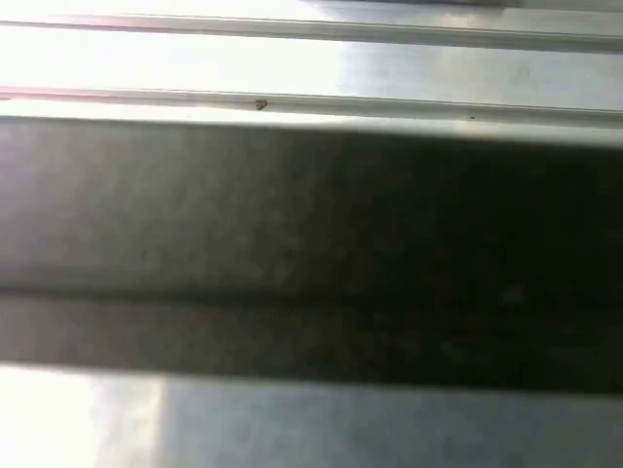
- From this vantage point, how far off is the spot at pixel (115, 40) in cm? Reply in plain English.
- The depth is 20.4 cm.
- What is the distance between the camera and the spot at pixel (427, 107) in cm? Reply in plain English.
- Looks like 20.2 cm.
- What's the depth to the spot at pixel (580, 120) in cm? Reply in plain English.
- Estimated at 20.0 cm.
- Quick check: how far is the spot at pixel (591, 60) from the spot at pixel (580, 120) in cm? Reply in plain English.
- I'd say 3.2 cm.
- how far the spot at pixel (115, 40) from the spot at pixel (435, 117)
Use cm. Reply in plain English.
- roughly 17.5 cm
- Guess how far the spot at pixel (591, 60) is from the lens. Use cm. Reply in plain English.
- Depth: 20.0 cm.
